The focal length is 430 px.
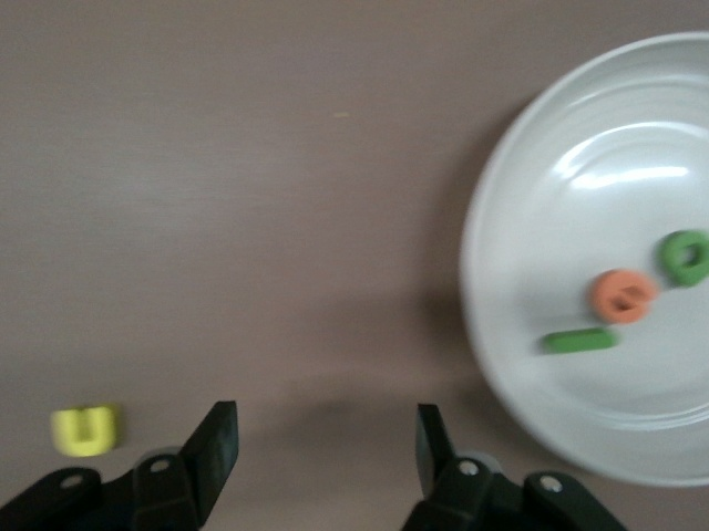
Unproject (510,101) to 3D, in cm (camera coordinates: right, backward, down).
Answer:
(7.4, -20.6, -8.0)

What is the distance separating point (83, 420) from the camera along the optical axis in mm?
207

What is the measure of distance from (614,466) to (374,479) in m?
0.11

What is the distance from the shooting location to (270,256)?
0.21m

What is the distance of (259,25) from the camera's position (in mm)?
204

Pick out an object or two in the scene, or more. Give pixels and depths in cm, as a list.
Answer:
- beige plate (576,199): 20.4 cm

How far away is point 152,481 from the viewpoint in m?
0.10

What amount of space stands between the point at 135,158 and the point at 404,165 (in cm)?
13.1

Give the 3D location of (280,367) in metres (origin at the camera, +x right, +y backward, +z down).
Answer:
(-0.038, -0.212, 0.050)

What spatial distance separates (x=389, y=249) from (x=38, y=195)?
174mm

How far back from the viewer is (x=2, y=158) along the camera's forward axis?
0.21 meters

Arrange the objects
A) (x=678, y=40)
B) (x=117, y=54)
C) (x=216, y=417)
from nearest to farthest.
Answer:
(x=216, y=417), (x=678, y=40), (x=117, y=54)

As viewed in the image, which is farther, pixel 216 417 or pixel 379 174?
pixel 379 174

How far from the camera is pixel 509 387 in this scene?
193 mm

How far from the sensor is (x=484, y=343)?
0.621ft

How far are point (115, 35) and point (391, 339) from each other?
199mm

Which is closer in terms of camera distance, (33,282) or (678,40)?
(678,40)

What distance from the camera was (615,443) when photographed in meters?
0.20
